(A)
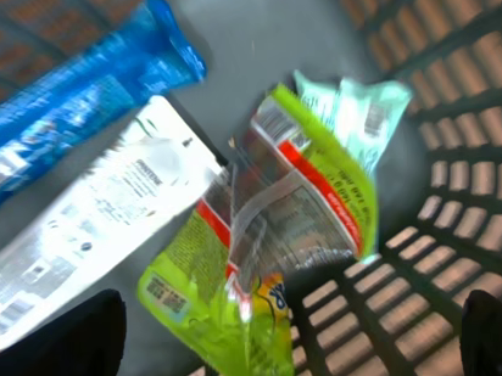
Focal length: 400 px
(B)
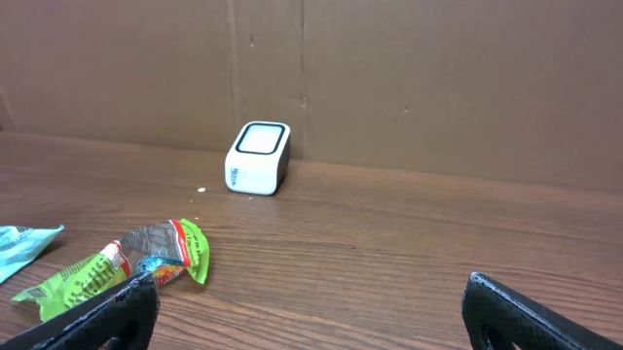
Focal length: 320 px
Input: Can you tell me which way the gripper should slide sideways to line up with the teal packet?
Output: left
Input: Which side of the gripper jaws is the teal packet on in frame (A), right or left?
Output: right
